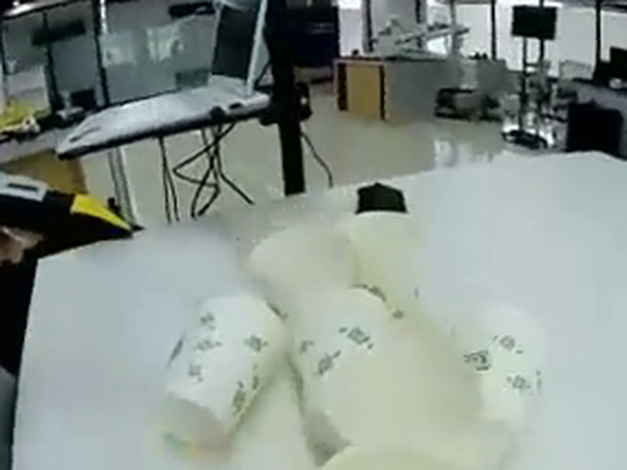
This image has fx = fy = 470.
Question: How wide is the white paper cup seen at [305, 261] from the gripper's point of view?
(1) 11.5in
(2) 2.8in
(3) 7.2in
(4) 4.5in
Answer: 2

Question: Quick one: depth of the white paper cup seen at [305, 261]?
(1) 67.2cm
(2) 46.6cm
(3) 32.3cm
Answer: 3

